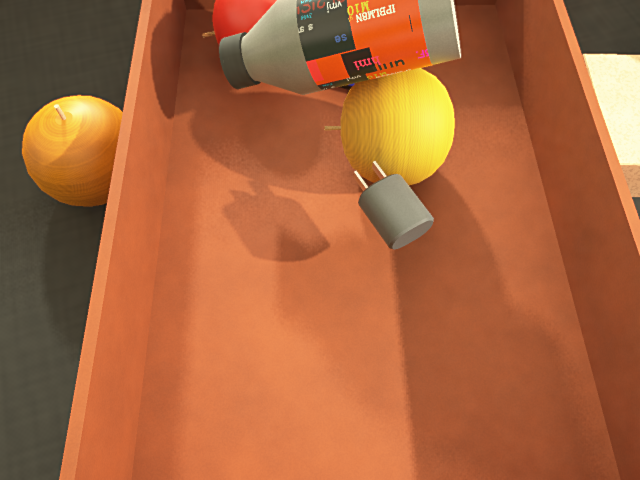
The estimated distance from the bottle @ (340,43) to the plug @ (393,209) is 9.0 cm.
The estimated distance from point (610,44) to point (567,276) is 21.4 cm.
The estimated distance from point (368,29) to point (451,154) is 12.8 cm.
The estimated distance from point (255,139) to point (617,26) is 30.5 cm.
